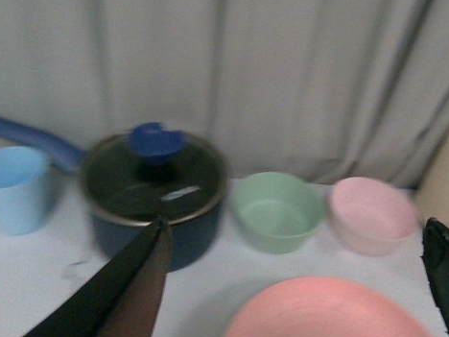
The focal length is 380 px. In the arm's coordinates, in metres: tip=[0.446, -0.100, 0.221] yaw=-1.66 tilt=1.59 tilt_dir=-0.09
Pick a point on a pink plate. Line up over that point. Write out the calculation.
Pink plate: pixel (330, 326)
Spot straight below the gripper: below the image
Error right in the image ≈ 0.123 m
Error up in the image ≈ 0.177 m
Image right, in the arm's axes = (cos(yaw), sin(yaw)) = (cos(-1.66), sin(-1.66)) = (-0.089, -0.996)
Image up, in the arm's axes = (-sin(yaw), cos(yaw)) = (0.996, -0.089)
Move = error right × image right + error up × image up = 0.123 × (-0.089, -0.996) + 0.177 × (0.996, -0.089) = (0.165, -0.138) m
Target = tip + move = (0.446, -0.100) + (0.165, -0.138) = (0.611, -0.238) m
Distance to move = √(0.165² + (-0.138)²) = 0.215 m
Already lined up (within 0.02 m)? 0.215 ≥ 0.02, so no
